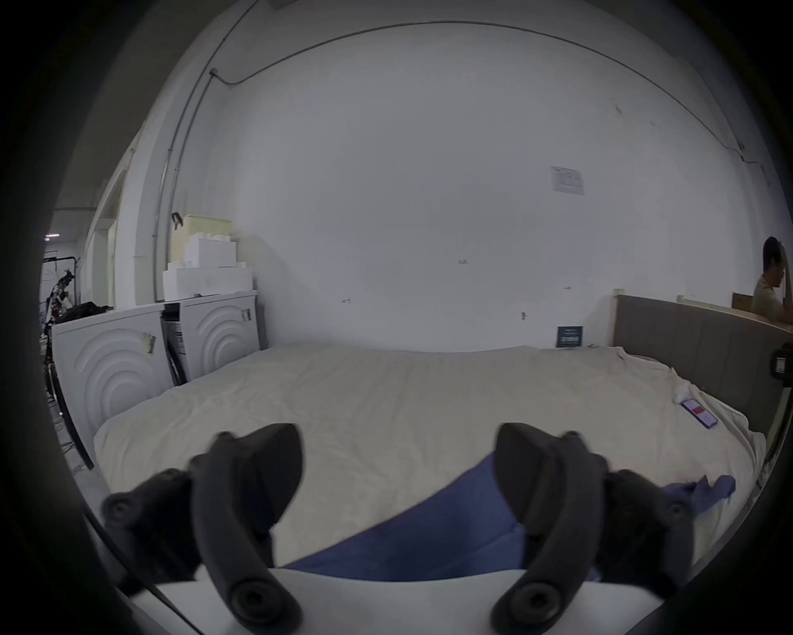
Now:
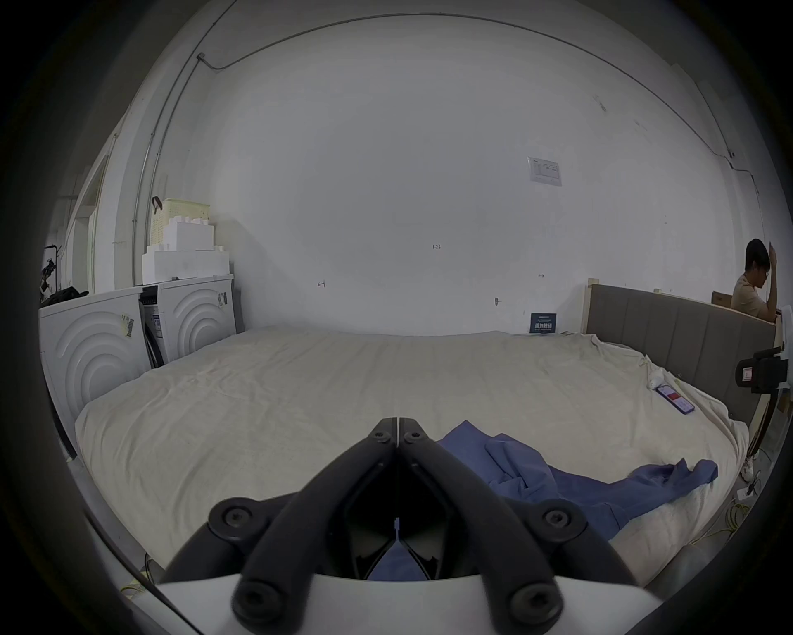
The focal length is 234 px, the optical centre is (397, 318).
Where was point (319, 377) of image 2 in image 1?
[349, 399]
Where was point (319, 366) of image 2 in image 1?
[348, 388]
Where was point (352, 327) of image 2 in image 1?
[378, 343]
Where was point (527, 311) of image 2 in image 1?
[554, 324]
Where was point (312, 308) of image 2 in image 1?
[337, 325]
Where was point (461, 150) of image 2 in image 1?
[482, 161]
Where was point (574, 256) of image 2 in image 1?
[599, 267]
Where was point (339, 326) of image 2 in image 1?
[365, 342]
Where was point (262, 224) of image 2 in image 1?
[285, 240]
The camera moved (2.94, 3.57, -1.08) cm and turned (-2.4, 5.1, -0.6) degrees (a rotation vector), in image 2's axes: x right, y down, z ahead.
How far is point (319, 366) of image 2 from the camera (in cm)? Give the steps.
In image 1: (348, 388)
Lens distortion: small
Without the rotation = (348, 388) rotated by (2.4, -5.1, 0.6) degrees = (326, 378)
Parallax in y = 378 - 366 = 12 px
Pixels from centre = 378 - 318 = 60 px
Depth = (focal length * move down - pixels from centre * move ahead) / parallax = (234 * 3.57 - 60 * (-1.08)) / 12 = (835.38 - (-64.8)) / 12 = 900.18 / 12 = 75.0 cm
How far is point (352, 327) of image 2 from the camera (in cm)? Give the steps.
In image 1: (378, 343)
Lens distortion: small
Without the rotation = (378, 343) rotated by (2.4, -5.1, 0.6) degrees = (357, 333)
Parallax in y = 333 - 327 = 6 px, too small to triangulate
Depth by eye: about 131.1 cm
